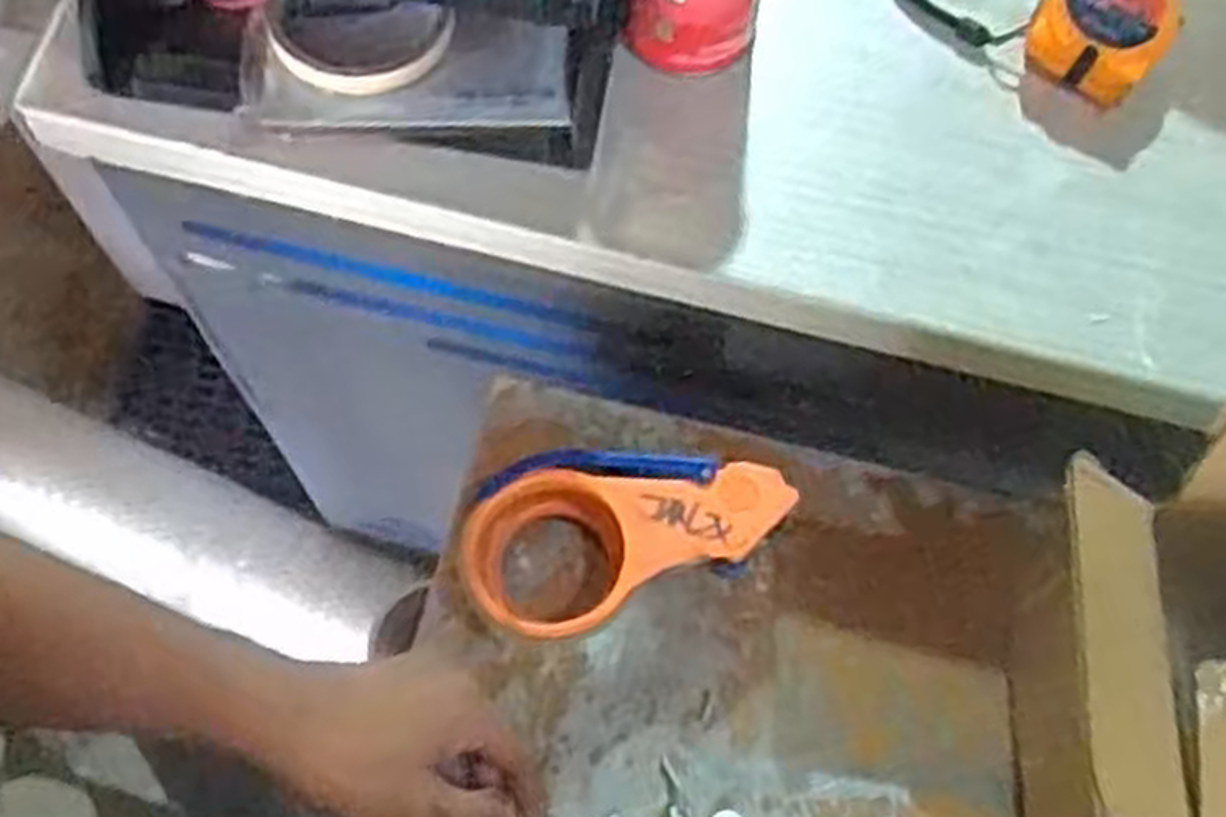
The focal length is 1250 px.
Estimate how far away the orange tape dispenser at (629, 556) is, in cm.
62.1
